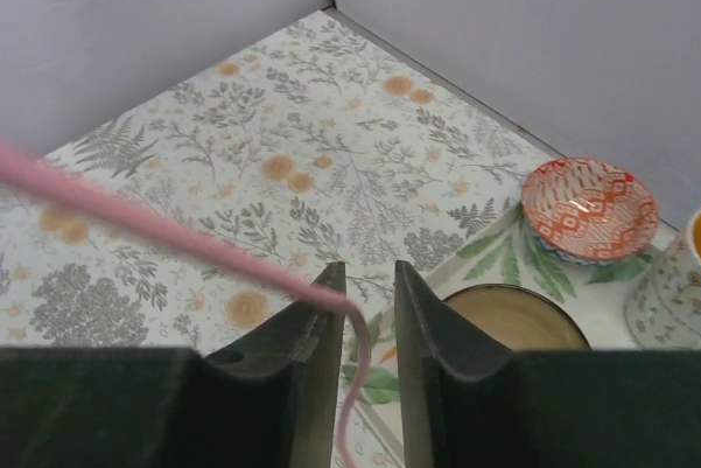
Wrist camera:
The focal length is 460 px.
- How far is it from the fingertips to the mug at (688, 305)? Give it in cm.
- Looks like 28.5 centimeters.
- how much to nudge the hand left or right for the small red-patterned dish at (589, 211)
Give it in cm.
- I'd say 21.8 centimeters to the right.
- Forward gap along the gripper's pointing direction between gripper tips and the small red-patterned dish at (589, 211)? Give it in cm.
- Approximately 21.7 centimeters.
